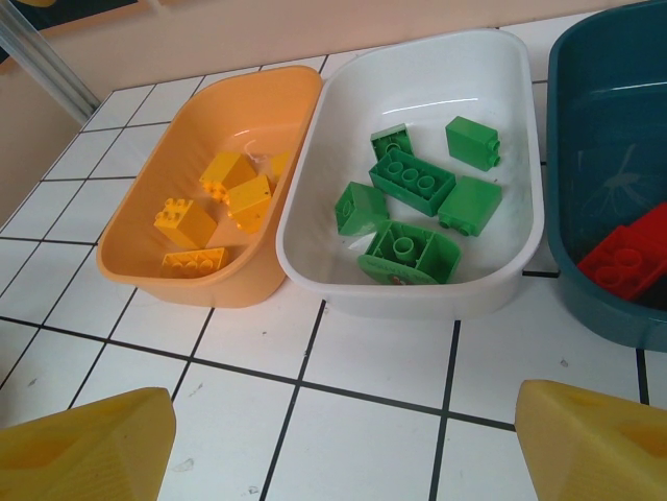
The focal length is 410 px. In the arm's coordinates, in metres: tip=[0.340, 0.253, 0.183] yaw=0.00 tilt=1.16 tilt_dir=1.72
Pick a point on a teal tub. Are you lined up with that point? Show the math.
Teal tub: at (594, 125)
Spot straight below the gripper: below the image
Gap right in the image ≈ 0.157 m
Gap up in the image ≈ 0.242 m
Image right, in the arm's axes = (cos(yaw), sin(yaw)) = (cos(0.00), sin(0.00)) = (1.000, 0.000)
Image up, in the arm's axes = (-sin(yaw), cos(yaw)) = (0.000, 1.000)
Move = gap right × image right + gap up × image up = 0.157 × (1.000, 0.000) + 0.242 × (0.000, 1.000) = (0.157, 0.242) m
Target = tip + move = (0.340, 0.253) + (0.157, 0.242) = (0.497, 0.495) m
Distance to move = √(0.157² + 0.242²) = 0.288 m
Lined up (within 0.02 m)? 0.288 ≥ 0.02, so no
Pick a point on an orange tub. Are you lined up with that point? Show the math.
Orange tub: at (245, 285)
Spot straight below the gripper: below the image
Gap right in the image ≈ -0.114 m
Gap up in the image ≈ 0.139 m
Image right, in the arm's axes = (cos(yaw), sin(yaw)) = (cos(0.00), sin(0.00)) = (1.000, 0.000)
Image up, in the arm's axes = (-sin(yaw), cos(yaw)) = (0.000, 1.000)
Move = gap right × image right + gap up × image up = -0.114 × (1.000, 0.000) + 0.139 × (0.000, 1.000) = (-0.114, 0.139) m
Target = tip + move = (0.340, 0.253) + (-0.114, 0.139) = (0.226, 0.392) m
Distance to move = √((-0.114)² + 0.139²) = 0.180 m
Lined up (within 0.02 m)? 0.180 ≥ 0.02, so no
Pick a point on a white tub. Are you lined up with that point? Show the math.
White tub: at (417, 299)
Spot straight below the gripper: below the image
Gap right in the image ≈ 0.008 m
Gap up in the image ≈ 0.093 m
Image right, in the arm's axes = (cos(yaw), sin(yaw)) = (cos(0.00), sin(0.00)) = (1.000, 0.000)
Image up, in the arm's axes = (-sin(yaw), cos(yaw)) = (0.000, 1.000)
Move = gap right × image right + gap up × image up = 0.008 × (1.000, 0.000) + 0.093 × (0.000, 1.000) = (0.008, 0.093) m
Target = tip + move = (0.340, 0.253) + (0.008, 0.093) = (0.348, 0.346) m
Distance to move = √(0.008² + 0.093²) = 0.093 m
Lined up (within 0.02 m)? 0.093 ≥ 0.02, so no
